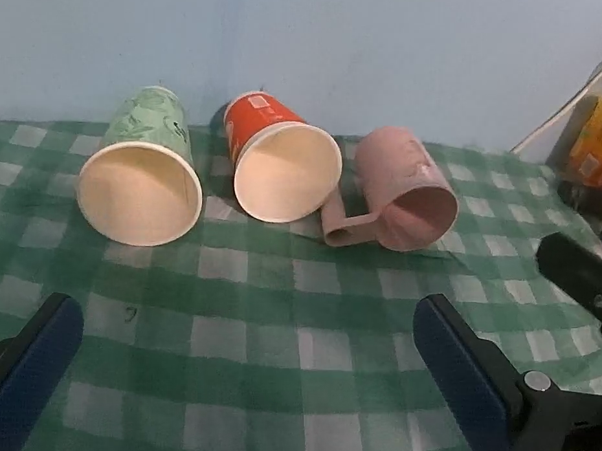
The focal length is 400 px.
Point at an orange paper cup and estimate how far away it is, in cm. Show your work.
Location: (286, 162)
Edge pixels: (232, 162), (338, 147)
Size in pixels = √((338 - 232)² + (162 - 147)²) = 107 px
Physical size ≈ 8.2 cm
Depth = focal length × physical size / size in pixels = 400 × 8.2 / 107 = 30.7 cm
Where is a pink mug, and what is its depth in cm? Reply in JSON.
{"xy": [383, 171], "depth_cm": 30.8}
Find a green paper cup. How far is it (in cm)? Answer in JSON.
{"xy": [138, 188], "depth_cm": 30.3}
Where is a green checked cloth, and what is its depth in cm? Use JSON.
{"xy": [246, 416], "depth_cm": 19.7}
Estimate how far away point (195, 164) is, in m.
0.363
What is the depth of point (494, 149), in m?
0.469
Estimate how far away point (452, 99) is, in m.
0.416
